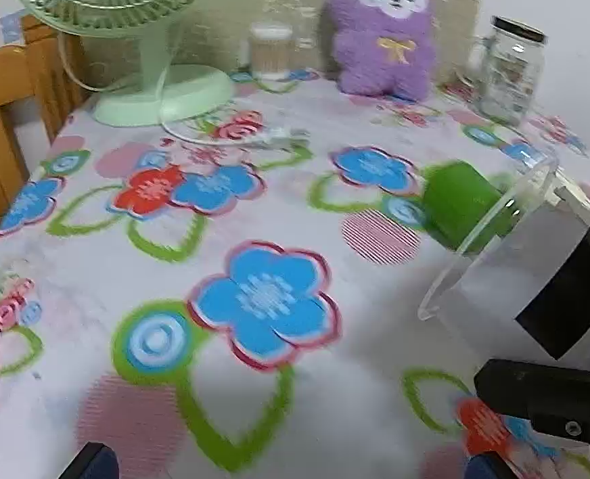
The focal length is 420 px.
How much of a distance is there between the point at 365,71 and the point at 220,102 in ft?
0.58

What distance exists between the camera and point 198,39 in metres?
0.53

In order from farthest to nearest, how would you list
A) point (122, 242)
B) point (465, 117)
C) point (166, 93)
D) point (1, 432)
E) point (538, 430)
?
point (465, 117)
point (166, 93)
point (122, 242)
point (1, 432)
point (538, 430)

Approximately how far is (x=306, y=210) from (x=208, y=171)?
98 millimetres

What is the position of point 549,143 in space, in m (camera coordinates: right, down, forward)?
(0.339, -0.148, 0.479)

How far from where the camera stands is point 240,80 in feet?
1.75

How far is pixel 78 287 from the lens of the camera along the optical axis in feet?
0.78

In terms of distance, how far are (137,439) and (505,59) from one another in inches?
21.57

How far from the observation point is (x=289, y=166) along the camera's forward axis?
35.2 centimetres

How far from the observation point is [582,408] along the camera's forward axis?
0.08 meters

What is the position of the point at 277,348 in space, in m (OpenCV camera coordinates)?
(-0.009, 0.056, 0.210)

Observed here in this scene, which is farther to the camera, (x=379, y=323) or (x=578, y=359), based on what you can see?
(x=379, y=323)

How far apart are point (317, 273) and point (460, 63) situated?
50.8cm

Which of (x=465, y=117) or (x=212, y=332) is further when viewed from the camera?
(x=465, y=117)

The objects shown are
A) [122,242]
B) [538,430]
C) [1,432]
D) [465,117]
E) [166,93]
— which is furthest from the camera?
[465,117]

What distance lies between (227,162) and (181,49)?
0.29m

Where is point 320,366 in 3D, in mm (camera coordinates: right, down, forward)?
(13, 64, 203)

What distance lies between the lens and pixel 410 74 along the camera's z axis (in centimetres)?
48.3

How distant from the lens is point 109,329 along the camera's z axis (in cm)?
21.4

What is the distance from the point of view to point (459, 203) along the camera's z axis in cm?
25.7

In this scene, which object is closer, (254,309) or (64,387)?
(64,387)

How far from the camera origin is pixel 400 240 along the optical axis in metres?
0.28

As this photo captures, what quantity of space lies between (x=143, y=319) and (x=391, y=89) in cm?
42.7
